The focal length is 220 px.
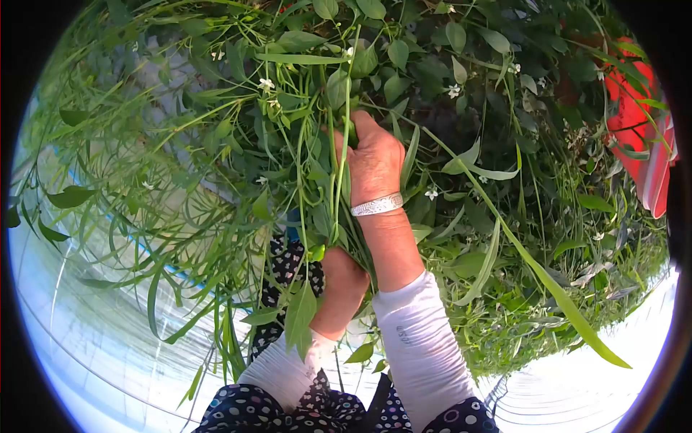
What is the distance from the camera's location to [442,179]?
389 mm

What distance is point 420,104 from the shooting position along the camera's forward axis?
40.1 cm

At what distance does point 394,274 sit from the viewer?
0.208m

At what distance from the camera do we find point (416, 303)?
196 millimetres

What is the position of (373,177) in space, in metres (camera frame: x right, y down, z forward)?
(0.024, -0.038, 0.203)

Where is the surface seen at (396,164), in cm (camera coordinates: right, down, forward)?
(4.9, -5.4, 21.6)

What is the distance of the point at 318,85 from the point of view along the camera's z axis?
0.220 meters

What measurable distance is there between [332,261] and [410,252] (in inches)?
4.23

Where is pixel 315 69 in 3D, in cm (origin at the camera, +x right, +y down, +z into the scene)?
(-3.8, -17.6, 22.0)

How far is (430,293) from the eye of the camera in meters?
0.207

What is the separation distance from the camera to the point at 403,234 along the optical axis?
0.211 metres

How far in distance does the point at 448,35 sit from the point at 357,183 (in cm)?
19.9

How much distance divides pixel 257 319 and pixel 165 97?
1.770 feet

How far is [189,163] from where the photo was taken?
47.2 cm

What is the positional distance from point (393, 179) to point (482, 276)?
0.125 metres

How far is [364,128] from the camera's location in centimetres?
21.0

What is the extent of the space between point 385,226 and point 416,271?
57 millimetres
